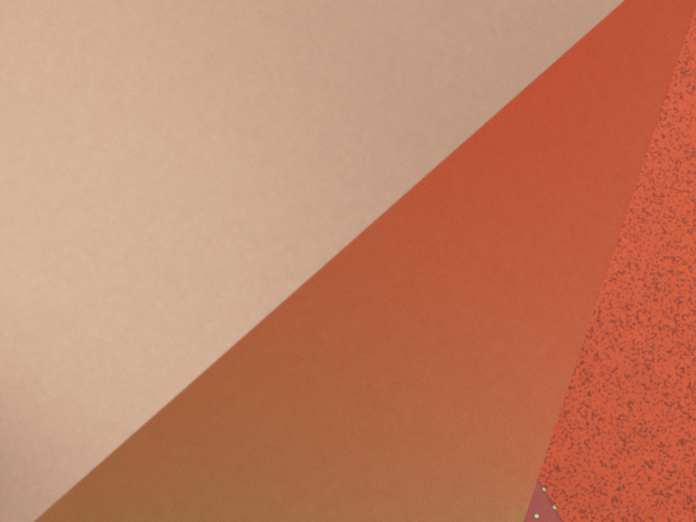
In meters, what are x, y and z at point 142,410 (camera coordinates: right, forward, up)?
(-0.041, 0.314, -0.030)

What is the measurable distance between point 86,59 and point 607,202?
18.8 centimetres

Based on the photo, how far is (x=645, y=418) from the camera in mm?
1722

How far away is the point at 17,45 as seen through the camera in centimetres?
34.9

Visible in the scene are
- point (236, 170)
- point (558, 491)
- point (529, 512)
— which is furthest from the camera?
point (558, 491)

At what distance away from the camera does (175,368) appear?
317 mm

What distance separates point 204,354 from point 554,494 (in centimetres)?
141.1

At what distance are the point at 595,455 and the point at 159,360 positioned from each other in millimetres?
1433

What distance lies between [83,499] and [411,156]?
0.098m

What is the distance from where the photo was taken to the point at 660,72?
0.416m

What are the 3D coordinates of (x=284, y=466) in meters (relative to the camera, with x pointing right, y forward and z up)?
(-0.016, 0.412, -0.053)

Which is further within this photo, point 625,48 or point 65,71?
point 625,48

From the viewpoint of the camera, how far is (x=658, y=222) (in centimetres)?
181.8

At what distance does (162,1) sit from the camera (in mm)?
353

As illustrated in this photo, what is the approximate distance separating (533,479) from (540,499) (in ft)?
0.487

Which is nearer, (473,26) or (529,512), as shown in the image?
(473,26)

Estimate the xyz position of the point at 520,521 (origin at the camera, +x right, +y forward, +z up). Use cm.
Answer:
(9.1, 83.9, -13.7)

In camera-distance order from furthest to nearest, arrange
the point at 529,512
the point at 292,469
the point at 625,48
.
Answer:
the point at 529,512
the point at 292,469
the point at 625,48

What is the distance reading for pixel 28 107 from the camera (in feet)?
1.123

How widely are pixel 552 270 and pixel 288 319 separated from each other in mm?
169

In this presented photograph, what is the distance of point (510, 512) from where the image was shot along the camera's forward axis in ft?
2.589

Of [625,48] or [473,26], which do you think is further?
[625,48]

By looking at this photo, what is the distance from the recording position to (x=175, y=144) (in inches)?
13.31
